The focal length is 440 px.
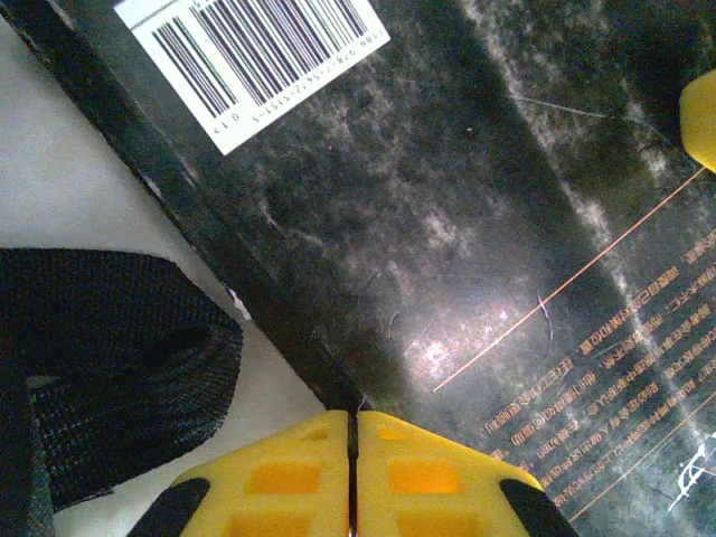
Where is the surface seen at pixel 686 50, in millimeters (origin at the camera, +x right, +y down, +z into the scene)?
(89, -58, 115)

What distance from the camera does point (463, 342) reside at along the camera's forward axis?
10.2 cm

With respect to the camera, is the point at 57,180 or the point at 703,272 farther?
the point at 703,272

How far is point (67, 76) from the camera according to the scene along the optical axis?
0.08 m

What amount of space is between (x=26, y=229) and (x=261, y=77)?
54 millimetres

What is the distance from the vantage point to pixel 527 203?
0.336ft

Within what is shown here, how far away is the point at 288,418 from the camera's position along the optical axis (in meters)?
0.10

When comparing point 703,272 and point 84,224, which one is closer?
point 84,224

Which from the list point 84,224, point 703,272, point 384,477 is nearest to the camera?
point 384,477

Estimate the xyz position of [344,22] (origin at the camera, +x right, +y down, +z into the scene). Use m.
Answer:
(-0.001, -0.052, 0.092)

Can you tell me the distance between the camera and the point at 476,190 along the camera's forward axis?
99 millimetres

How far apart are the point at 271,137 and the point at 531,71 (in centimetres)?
6.4

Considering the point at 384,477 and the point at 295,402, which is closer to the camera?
the point at 384,477

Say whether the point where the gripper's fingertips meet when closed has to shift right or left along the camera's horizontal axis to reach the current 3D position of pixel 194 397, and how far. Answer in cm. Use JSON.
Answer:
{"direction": "left", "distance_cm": 3.2}

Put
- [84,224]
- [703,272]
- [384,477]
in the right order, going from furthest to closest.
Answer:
[703,272] → [84,224] → [384,477]

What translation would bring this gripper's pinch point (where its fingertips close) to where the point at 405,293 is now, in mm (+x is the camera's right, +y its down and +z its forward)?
(11, -30, 4)

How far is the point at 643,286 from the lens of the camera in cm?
11.3

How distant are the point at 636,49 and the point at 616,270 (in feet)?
0.18

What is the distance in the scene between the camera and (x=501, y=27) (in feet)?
0.33

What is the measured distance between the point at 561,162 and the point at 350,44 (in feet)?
0.18

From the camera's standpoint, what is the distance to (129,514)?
95mm

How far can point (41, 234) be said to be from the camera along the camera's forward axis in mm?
85

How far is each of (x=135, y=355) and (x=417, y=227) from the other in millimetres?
63

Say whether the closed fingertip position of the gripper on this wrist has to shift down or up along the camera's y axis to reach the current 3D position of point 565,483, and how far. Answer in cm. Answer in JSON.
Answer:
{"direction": "down", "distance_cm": 2.1}

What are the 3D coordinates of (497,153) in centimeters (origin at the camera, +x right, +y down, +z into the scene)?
(3.3, -2.7, 9.9)

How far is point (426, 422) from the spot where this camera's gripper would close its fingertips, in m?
0.02

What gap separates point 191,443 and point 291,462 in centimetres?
3.3
